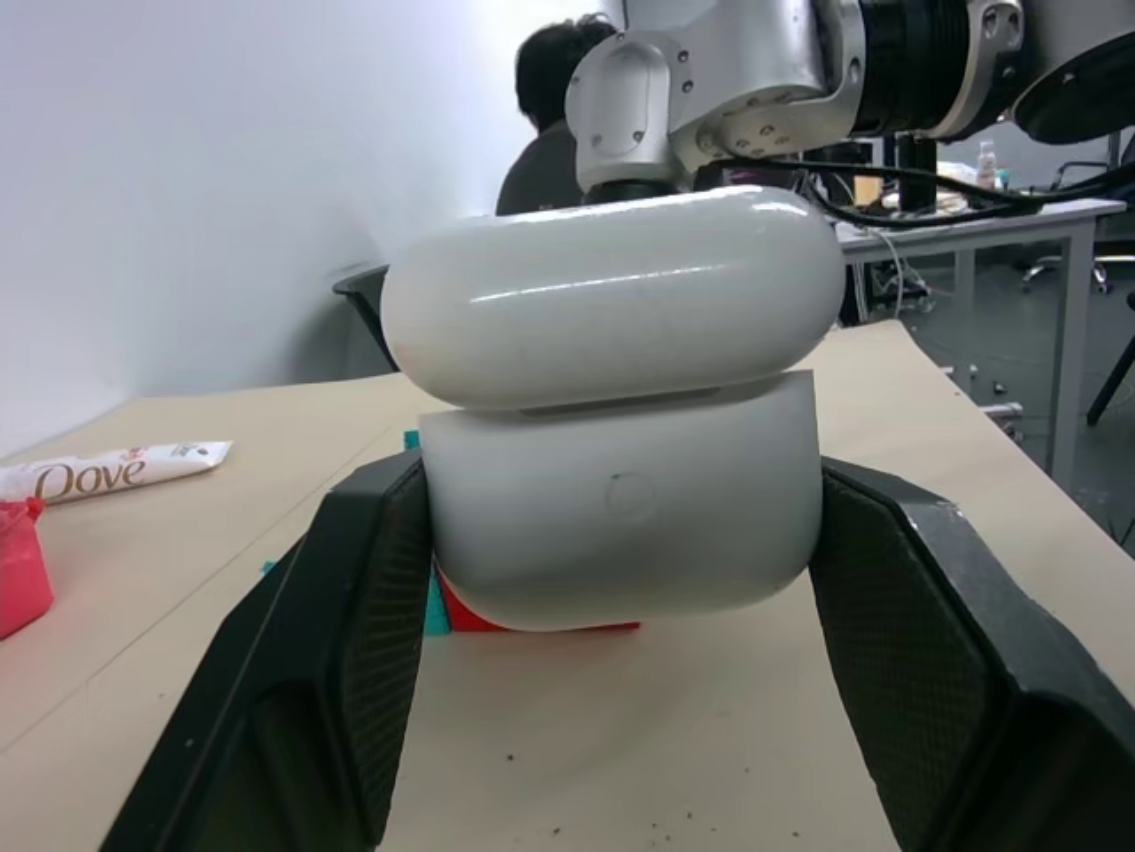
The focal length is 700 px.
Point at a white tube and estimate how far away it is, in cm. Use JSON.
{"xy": [671, 293], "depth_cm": 7.7}
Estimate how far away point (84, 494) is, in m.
0.545
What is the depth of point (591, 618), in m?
0.091
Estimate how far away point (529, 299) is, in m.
0.078
